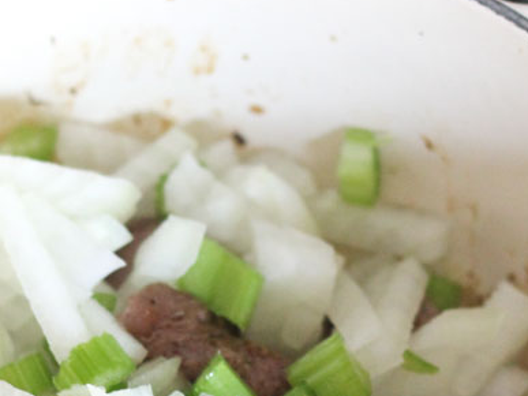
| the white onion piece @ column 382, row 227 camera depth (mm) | 531 |
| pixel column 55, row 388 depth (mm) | 493 |
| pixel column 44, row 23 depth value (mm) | 523 |
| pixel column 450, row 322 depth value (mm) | 516 |
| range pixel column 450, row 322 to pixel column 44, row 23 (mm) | 118 |
